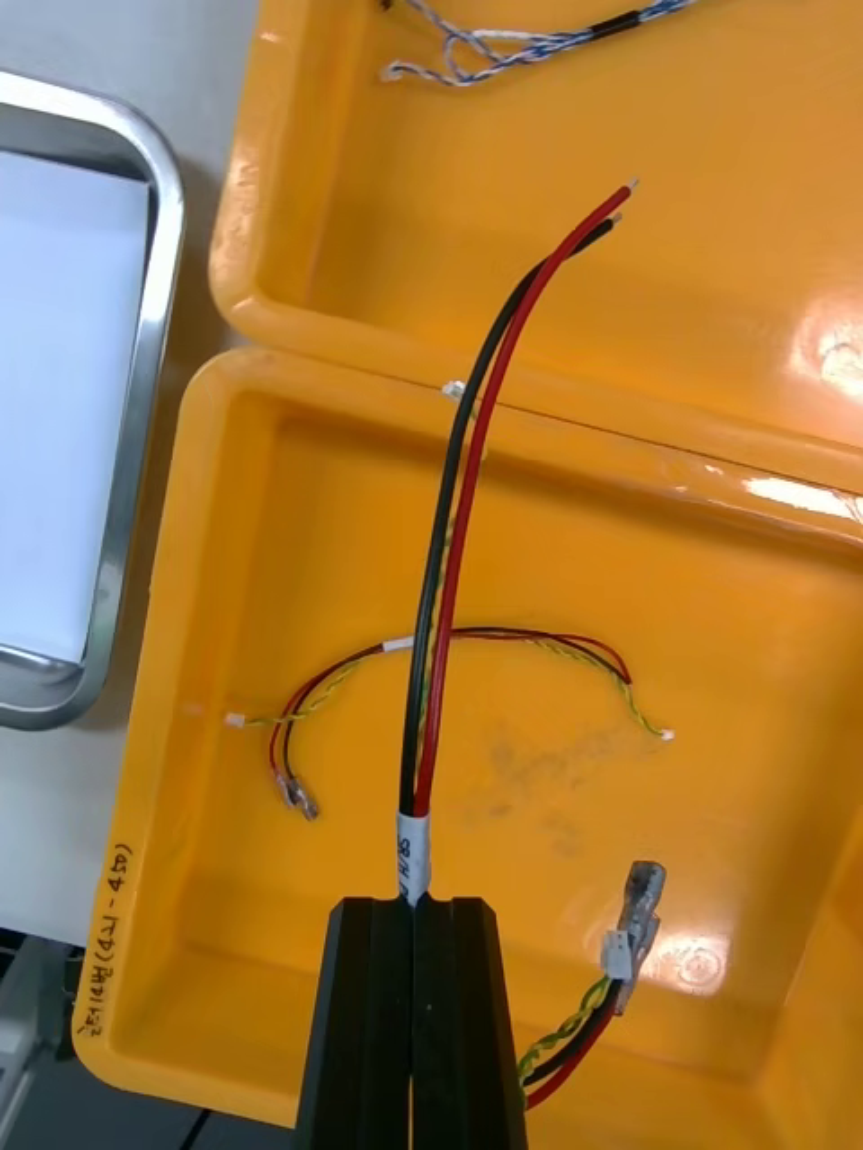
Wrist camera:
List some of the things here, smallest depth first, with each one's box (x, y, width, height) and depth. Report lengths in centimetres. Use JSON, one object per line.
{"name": "metal tray", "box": [0, 72, 185, 658], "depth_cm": 26.9}
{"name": "blue and white cable", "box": [381, 0, 317, 88], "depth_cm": 27.7}
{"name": "yellow plastic tray", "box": [210, 0, 653, 446], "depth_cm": 29.2}
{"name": "white paper sheet", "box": [0, 153, 147, 508], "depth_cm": 29.6}
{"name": "yellow plastic tray", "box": [76, 350, 787, 800], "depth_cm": 31.3}

